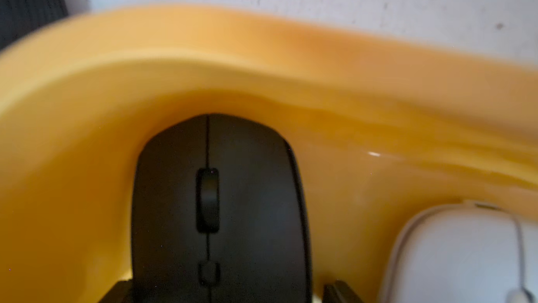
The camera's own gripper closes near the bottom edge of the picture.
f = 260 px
Measured at the fingertips, my distance to the black mouse @ [223, 287] is 20 millimetres.
